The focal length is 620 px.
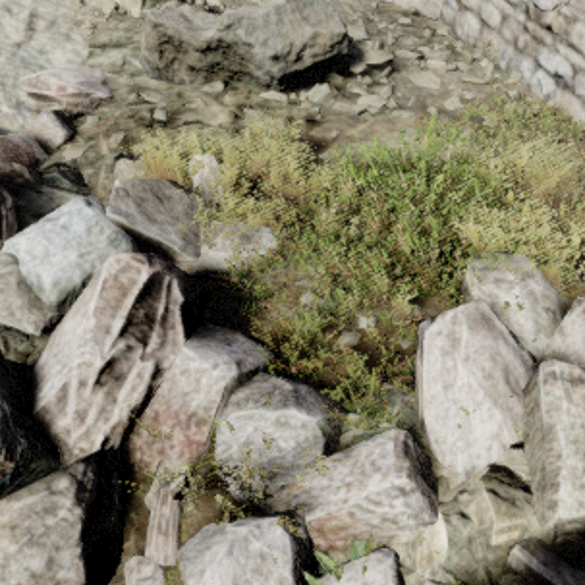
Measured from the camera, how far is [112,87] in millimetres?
4052

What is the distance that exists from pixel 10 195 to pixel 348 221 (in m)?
1.54

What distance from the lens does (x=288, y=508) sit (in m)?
1.95

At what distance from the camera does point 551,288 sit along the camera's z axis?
2.50m

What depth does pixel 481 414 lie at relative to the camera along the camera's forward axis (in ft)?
6.48

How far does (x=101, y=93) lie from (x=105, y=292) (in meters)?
2.26

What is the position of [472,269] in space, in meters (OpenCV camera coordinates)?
(0.75, -0.10, 2.47)

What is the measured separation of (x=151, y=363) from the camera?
2.08 m

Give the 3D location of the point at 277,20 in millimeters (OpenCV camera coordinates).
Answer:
(-81, -1651, 3641)

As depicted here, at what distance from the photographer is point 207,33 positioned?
3.63m

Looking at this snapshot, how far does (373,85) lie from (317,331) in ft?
7.22

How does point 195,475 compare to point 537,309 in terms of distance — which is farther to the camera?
point 537,309

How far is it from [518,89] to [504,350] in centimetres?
267

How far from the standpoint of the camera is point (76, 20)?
4.75 meters

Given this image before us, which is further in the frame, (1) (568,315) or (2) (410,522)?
(1) (568,315)

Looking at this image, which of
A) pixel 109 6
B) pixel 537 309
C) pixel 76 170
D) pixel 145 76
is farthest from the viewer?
pixel 109 6

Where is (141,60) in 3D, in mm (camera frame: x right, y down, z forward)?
(-947, -1499, 3984)

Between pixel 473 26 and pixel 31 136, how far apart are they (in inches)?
130

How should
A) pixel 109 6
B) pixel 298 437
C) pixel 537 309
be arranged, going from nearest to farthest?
1. pixel 298 437
2. pixel 537 309
3. pixel 109 6

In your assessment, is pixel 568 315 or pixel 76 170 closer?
pixel 568 315

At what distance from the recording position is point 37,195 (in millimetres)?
3196

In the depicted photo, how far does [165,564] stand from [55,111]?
2.79 m

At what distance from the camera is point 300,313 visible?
251 cm
